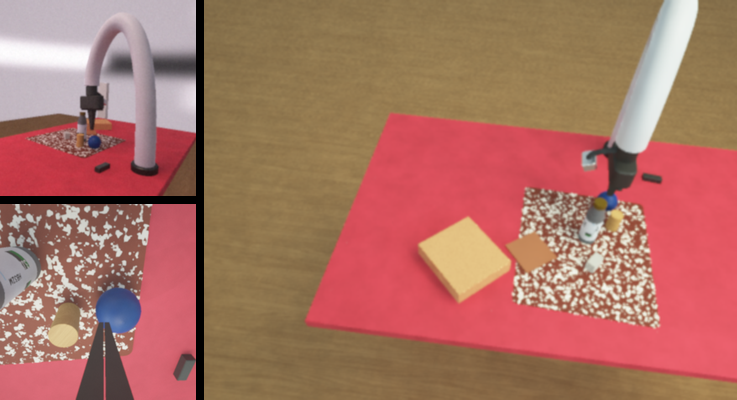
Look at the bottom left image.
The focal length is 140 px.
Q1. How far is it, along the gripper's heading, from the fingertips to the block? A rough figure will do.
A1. Looks like 8 cm.

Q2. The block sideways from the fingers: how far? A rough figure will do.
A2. 15 cm to the right or so.

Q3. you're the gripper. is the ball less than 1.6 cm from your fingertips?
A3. no

